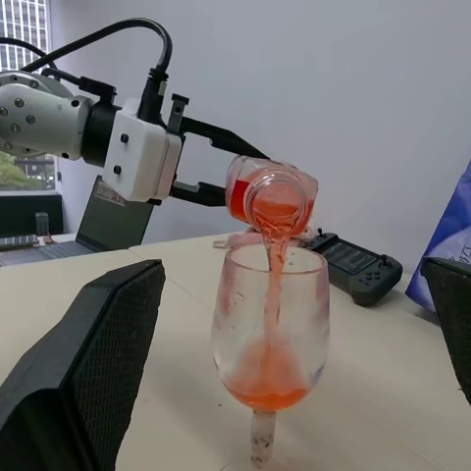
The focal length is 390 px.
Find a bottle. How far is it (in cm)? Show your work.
Location: (271, 195)
Edge pixels: (262, 232), (276, 162)
Span in the image = √((276 - 262)² + (232 - 162)²) = 71 px
Actual span ≈ 4.0 cm
Distance = focal length × actual span / span in the image = 390 × 4.0 / 71 = 22.0 cm
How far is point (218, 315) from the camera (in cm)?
22.4
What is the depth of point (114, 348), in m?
0.07
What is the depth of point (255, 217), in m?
0.21
